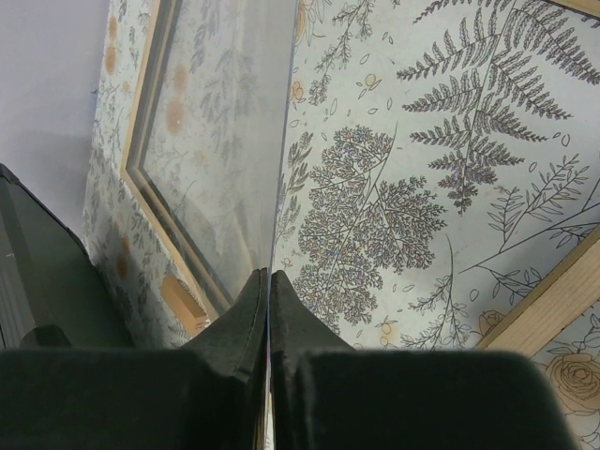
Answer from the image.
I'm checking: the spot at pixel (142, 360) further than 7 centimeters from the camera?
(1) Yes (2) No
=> 2
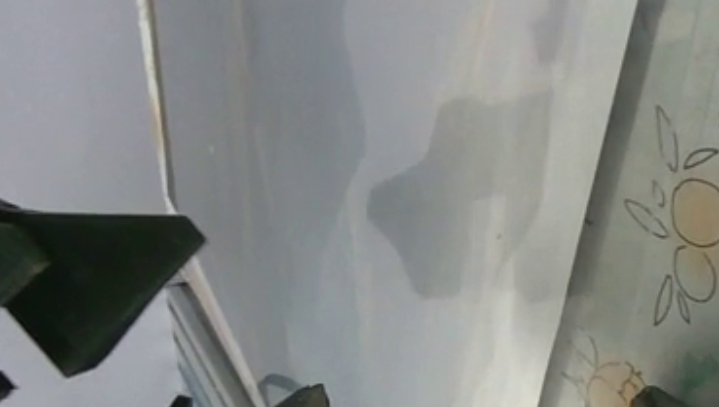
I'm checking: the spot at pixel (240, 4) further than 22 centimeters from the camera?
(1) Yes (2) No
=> 1
